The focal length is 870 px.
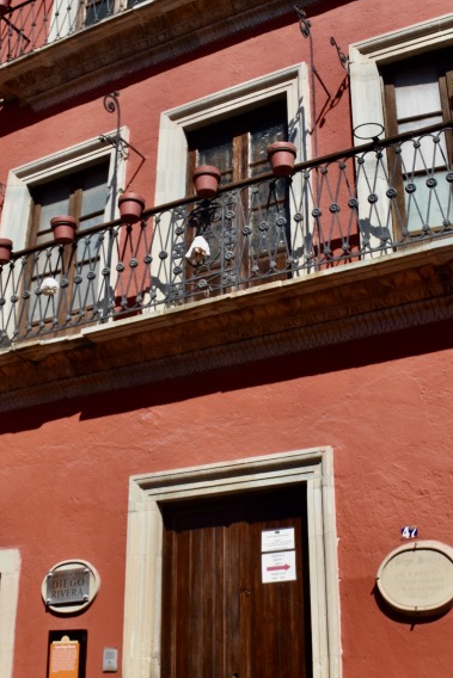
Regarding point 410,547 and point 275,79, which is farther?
point 275,79

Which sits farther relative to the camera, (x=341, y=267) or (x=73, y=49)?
(x=73, y=49)

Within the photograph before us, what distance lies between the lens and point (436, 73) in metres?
7.13

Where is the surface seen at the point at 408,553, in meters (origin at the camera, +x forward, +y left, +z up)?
(5.54, -1.16, -1.37)

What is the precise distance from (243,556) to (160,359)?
173 centimetres

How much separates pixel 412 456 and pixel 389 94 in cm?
316

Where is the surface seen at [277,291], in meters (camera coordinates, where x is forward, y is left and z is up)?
(6.32, -0.37, 0.34)

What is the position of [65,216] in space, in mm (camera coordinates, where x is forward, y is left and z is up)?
(7993, 1463, 1111)

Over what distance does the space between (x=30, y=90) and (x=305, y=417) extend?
5.24 m

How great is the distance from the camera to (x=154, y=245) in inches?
300

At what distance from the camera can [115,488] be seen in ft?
23.0

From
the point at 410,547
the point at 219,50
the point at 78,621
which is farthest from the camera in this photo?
the point at 219,50

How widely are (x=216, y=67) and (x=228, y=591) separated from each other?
478cm

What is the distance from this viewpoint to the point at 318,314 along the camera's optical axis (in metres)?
6.37

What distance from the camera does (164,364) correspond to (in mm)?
7104

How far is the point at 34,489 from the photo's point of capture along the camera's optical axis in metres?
7.46

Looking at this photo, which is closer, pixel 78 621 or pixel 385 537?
pixel 385 537

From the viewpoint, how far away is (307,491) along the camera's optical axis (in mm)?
6094

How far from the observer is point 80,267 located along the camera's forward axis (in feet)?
27.4

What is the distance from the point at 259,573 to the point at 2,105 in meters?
6.17

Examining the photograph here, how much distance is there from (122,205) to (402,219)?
7.81 ft

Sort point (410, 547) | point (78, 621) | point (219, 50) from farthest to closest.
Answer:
1. point (219, 50)
2. point (78, 621)
3. point (410, 547)

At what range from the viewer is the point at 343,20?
7.61 m
